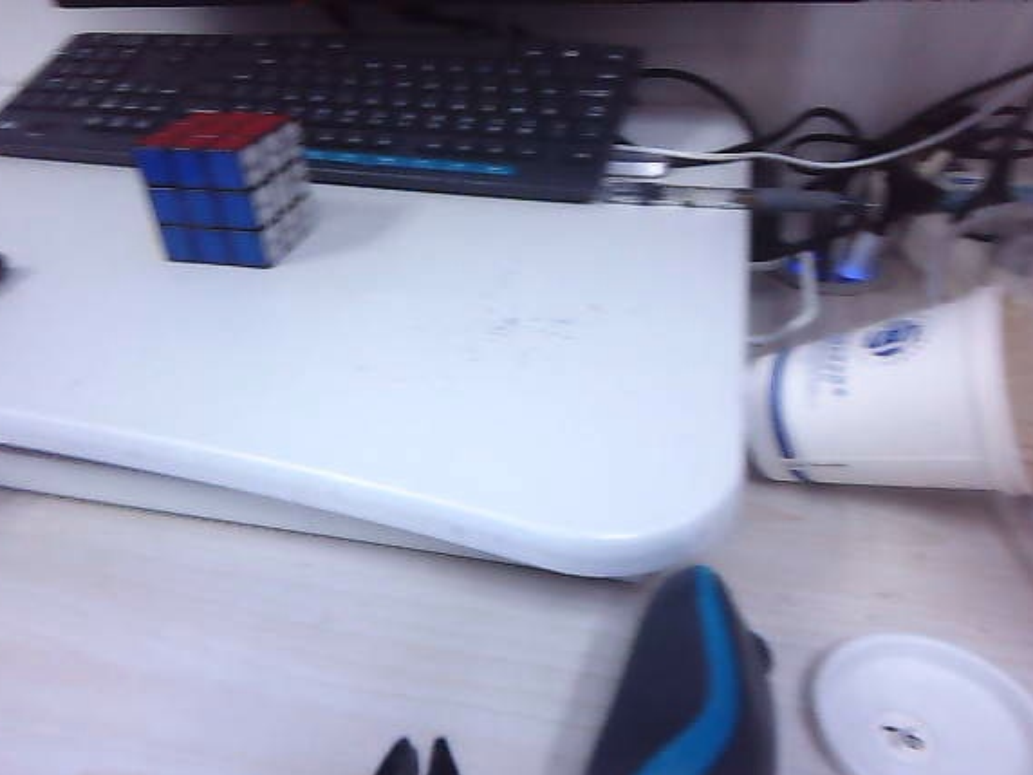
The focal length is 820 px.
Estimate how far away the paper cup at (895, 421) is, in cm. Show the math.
True span ~ 6.2 cm
Edge pixels: (893, 484), (899, 316)
Apparent span = sqrt((899 - 893)**2 + (484 - 316)**2) = 168 px
Distance from the camera = focal length * true span / apparent span = 820 * 6.2 / 168 = 30.3 cm
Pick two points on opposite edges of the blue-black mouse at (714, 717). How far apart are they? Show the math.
True span ~ 4.1 cm
Edge pixels: (609, 717), (772, 717)
Apparent span = 772 - 609 = 163 px
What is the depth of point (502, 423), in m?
0.30
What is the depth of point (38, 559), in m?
0.33
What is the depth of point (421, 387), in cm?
32.0
